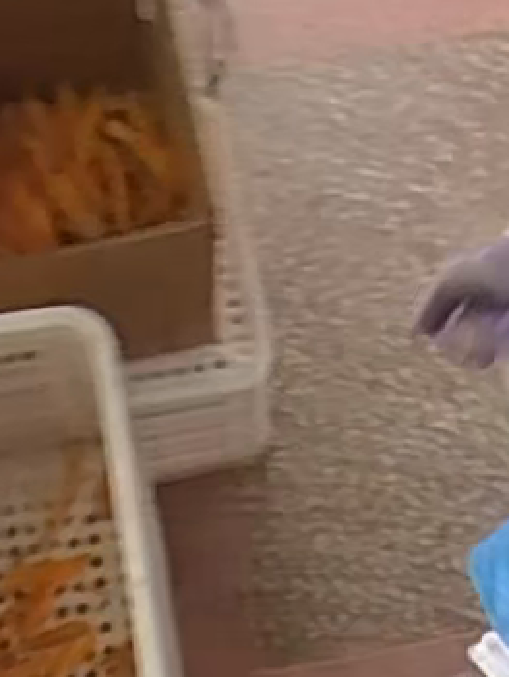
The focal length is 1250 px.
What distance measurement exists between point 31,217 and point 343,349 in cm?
51.7

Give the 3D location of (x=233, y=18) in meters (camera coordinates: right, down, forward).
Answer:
(-0.032, -0.464, 1.852)

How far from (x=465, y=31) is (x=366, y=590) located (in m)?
0.867

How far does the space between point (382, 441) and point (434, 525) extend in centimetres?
12.5

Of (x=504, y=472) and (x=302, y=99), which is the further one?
(x=302, y=99)

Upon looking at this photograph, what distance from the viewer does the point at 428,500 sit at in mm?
1551

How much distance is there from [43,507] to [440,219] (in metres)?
0.759

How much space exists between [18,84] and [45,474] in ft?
1.343

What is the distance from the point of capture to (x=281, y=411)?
5.250 feet

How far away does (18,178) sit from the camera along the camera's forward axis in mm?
1301

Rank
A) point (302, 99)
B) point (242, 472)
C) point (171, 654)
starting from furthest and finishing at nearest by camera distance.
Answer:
point (302, 99), point (242, 472), point (171, 654)

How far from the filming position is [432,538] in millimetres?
1526

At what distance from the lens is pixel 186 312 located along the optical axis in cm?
123.8

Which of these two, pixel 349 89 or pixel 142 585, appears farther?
pixel 349 89

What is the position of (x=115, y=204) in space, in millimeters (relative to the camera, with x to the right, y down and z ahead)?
(-144, -138, 1295)

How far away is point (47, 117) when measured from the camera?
133.3 cm

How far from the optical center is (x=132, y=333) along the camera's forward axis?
49.17 inches

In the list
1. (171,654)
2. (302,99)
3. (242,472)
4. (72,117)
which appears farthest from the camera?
(302,99)

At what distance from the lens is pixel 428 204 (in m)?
1.741

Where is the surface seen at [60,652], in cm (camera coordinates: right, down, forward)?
(-18.4, 29.9, 116.5)

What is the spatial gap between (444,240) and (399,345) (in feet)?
0.575

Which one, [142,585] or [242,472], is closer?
[142,585]

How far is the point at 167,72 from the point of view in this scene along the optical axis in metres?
1.376
